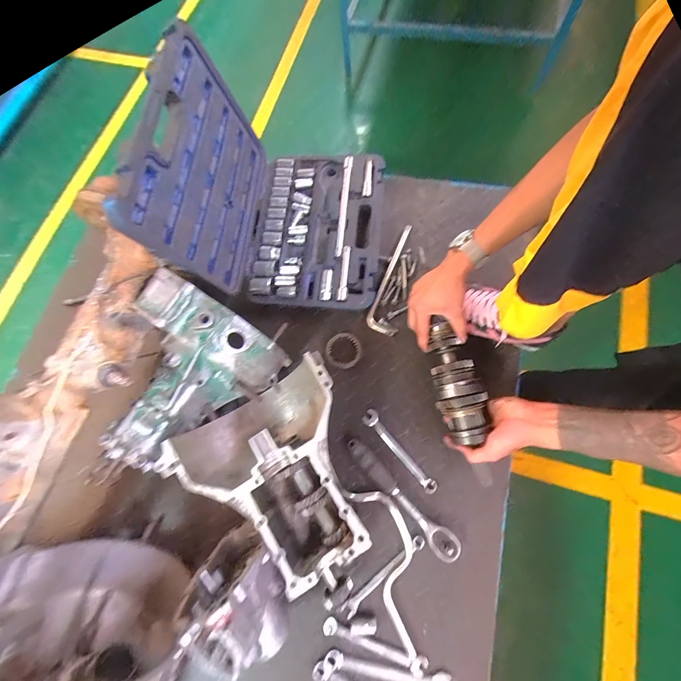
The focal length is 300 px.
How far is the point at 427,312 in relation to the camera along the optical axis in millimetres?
513

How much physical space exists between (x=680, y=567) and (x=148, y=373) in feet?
6.442

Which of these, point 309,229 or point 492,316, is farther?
point 309,229

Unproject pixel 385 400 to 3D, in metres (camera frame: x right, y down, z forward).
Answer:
(0.088, 0.118, 0.593)

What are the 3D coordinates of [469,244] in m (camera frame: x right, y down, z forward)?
(0.203, -0.152, 0.475)

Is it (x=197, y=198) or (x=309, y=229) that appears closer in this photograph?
(x=197, y=198)

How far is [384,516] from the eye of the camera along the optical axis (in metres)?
0.533

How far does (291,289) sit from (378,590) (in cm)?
56.5

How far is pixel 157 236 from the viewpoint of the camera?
0.471 metres

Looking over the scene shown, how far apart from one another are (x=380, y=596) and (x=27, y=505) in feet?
1.890

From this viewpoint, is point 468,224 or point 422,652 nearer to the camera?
point 422,652

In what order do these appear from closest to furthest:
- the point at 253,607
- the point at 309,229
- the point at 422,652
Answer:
the point at 253,607 < the point at 422,652 < the point at 309,229

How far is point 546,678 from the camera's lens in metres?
1.012

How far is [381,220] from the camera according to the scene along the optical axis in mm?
664

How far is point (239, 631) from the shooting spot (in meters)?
0.397

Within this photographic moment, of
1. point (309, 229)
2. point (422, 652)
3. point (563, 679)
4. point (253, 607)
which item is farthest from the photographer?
point (563, 679)

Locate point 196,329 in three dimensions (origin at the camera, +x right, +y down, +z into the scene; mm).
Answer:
(-235, -18, 490)

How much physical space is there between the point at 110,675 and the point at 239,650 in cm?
23.5

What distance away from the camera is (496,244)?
459mm

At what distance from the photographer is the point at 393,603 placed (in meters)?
0.492

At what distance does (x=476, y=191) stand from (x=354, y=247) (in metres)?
0.302

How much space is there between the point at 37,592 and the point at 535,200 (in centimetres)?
94.2

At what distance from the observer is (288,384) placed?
595 mm
